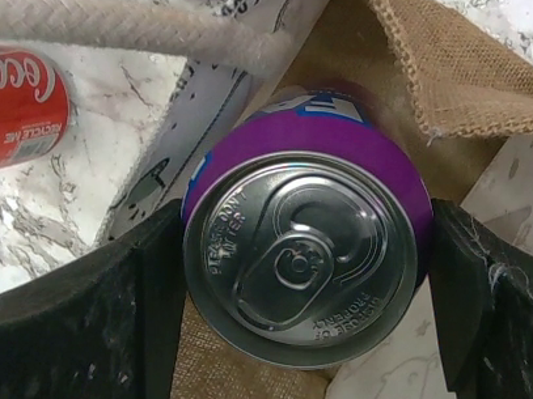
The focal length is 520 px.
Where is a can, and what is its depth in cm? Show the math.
Location: (308, 207)
Edge pixels: (199, 311), (411, 162)
Size in the image = sqrt((411 - 199)**2 + (311 - 162)**2) = 259 px
Actual size ~ 6.1 cm
Distance = focal length * actual size / size in the image = 520 * 6.1 / 259 = 12.2 cm
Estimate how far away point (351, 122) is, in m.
0.12
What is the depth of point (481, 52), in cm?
23.7
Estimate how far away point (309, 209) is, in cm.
11.5
